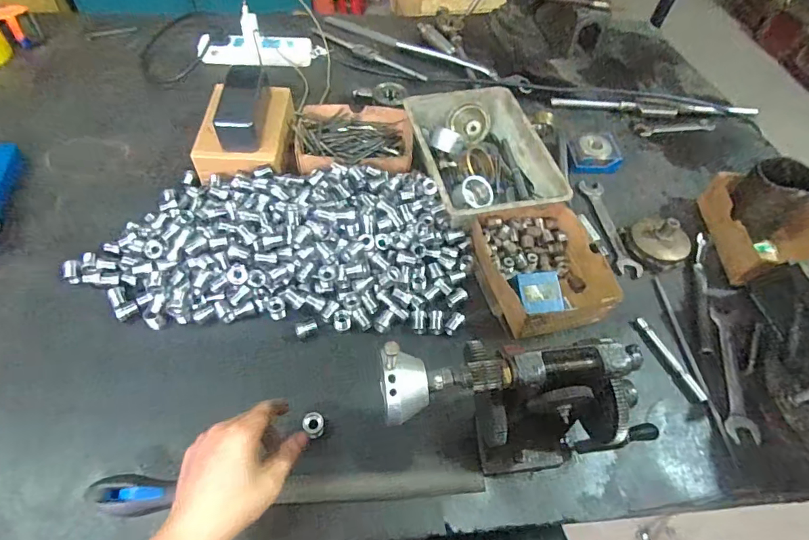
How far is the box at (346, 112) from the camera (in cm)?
67.6
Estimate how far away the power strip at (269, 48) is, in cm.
82.3
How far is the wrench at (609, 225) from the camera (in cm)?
63.9
